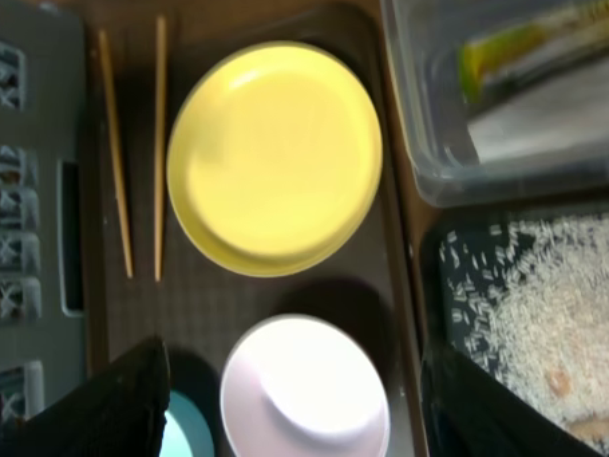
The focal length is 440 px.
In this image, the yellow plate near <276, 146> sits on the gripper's left.
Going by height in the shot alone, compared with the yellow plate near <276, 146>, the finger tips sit lower.
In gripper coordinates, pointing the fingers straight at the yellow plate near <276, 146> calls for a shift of 13 millimetres to the left and 29 millimetres down.
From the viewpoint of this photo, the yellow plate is 363 millimetres away.
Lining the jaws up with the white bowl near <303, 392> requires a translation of 9 millimetres to the right and 189 millimetres down.
